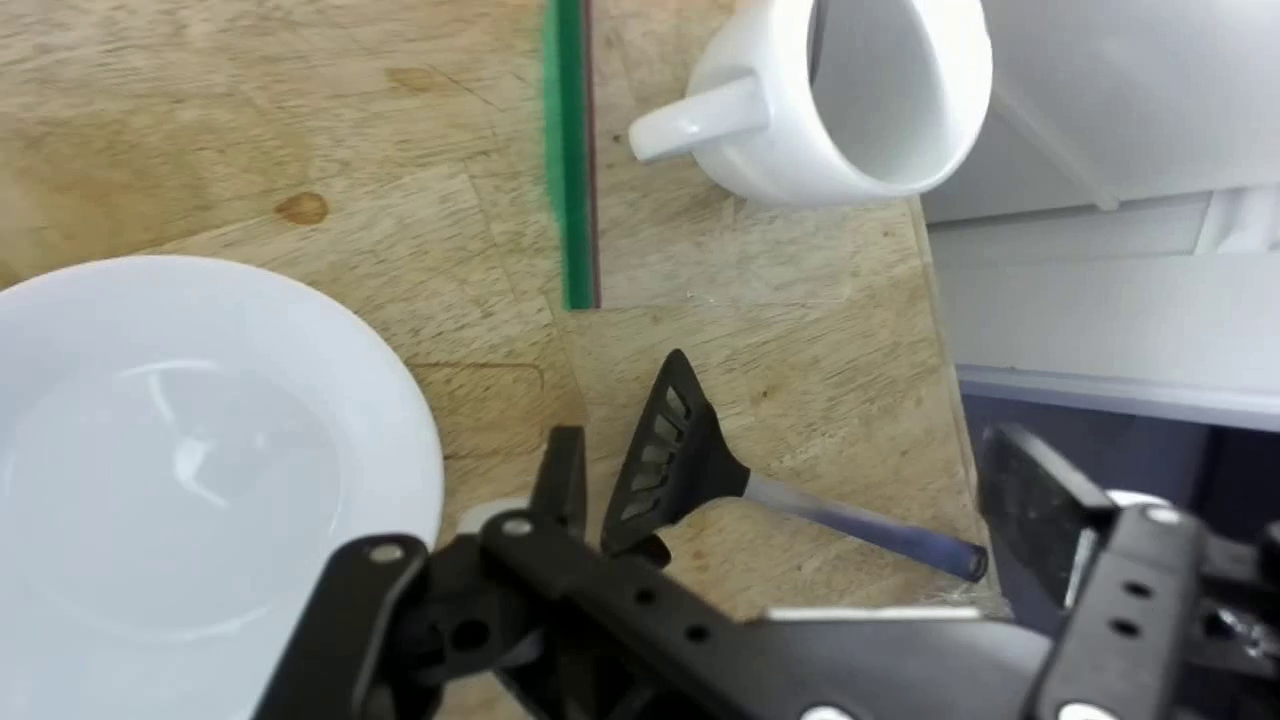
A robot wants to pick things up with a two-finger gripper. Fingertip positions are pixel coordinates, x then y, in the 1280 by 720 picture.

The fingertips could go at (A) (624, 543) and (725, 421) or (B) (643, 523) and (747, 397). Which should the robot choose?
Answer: A

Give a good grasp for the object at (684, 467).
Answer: [[585, 538], [727, 427]]

